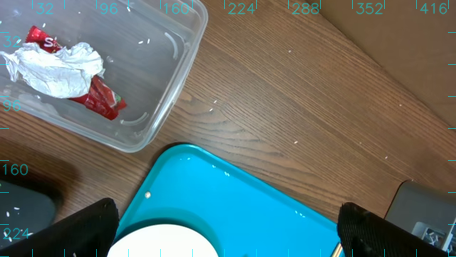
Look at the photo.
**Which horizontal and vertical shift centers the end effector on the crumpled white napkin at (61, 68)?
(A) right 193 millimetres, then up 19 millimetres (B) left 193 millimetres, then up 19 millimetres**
B

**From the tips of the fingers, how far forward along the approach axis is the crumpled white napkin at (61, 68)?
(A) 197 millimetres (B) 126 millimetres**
A

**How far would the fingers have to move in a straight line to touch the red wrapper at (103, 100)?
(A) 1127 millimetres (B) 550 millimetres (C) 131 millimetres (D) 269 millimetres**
D

